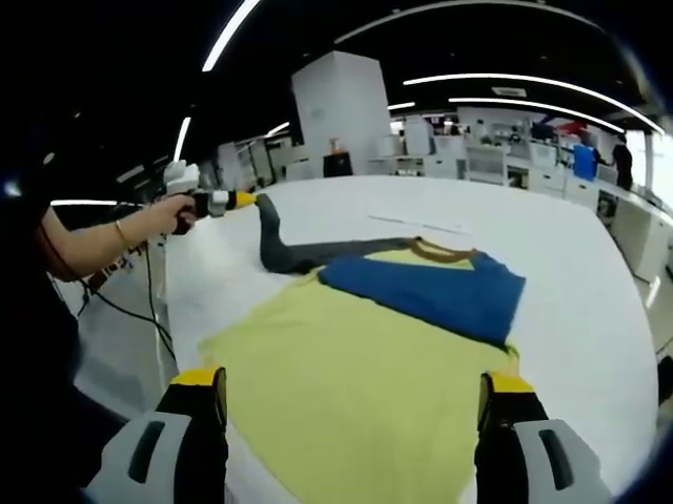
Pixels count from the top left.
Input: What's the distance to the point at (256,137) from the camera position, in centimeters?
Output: 445.3
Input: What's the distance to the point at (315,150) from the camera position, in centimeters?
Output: 308.5
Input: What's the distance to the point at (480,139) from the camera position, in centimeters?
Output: 418.6
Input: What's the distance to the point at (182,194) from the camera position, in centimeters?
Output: 29.5
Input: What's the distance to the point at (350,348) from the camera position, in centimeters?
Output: 24.5
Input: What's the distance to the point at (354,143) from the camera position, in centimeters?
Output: 271.9
